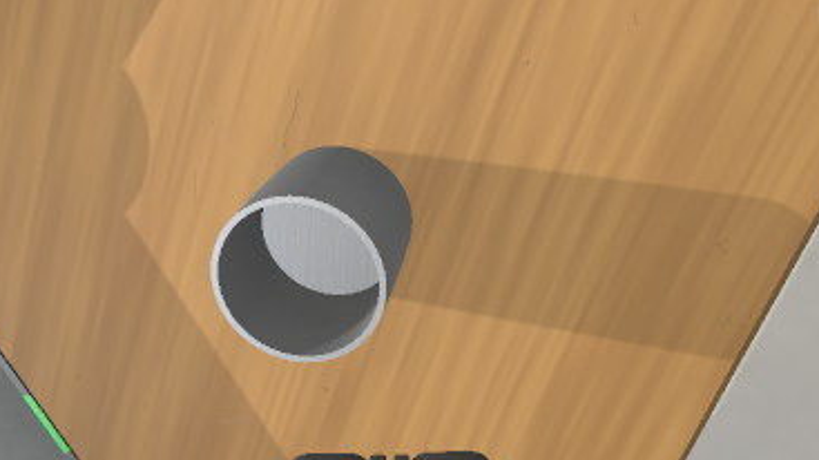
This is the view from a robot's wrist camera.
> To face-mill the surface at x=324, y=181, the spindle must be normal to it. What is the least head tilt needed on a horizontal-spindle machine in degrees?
0 degrees
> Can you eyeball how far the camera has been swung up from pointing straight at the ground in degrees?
23 degrees
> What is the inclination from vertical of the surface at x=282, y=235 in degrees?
90 degrees
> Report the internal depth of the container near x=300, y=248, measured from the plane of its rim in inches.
1.1 inches
